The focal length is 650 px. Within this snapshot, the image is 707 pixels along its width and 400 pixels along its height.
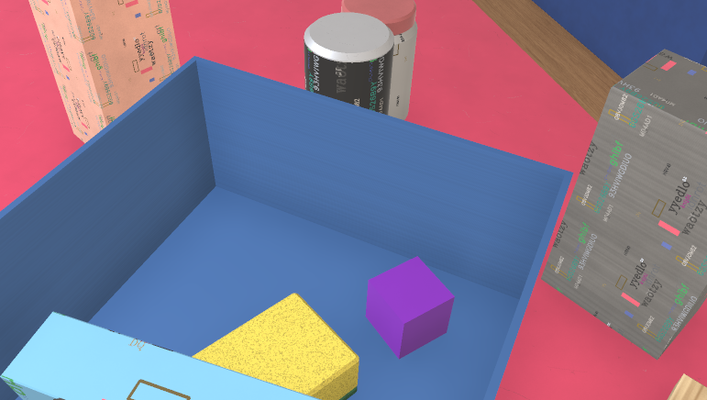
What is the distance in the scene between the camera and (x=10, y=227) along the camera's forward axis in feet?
1.110

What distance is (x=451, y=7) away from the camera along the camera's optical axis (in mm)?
756

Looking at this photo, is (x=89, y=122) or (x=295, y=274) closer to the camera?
(x=295, y=274)

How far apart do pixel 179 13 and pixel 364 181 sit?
40.0cm

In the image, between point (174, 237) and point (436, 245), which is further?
point (174, 237)

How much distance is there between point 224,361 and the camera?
0.366 meters

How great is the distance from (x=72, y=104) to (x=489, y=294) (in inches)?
14.25

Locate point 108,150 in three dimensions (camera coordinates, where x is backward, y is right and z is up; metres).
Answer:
(-0.389, -0.147, 0.030)

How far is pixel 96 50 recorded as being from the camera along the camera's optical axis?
45.8 centimetres

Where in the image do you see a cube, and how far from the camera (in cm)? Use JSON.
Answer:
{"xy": [408, 306], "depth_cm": 39.5}

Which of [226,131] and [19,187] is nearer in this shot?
[226,131]

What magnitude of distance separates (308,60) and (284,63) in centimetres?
19.8

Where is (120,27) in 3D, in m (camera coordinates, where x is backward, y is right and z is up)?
(-0.462, -0.166, 0.123)

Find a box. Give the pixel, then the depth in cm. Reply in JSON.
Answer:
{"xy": [655, 202], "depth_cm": 36.6}

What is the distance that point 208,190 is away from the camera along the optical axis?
514mm

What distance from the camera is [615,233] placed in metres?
0.397

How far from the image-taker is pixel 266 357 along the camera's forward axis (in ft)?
1.210

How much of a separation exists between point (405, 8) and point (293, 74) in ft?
0.537

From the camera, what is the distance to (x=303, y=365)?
36.6 cm
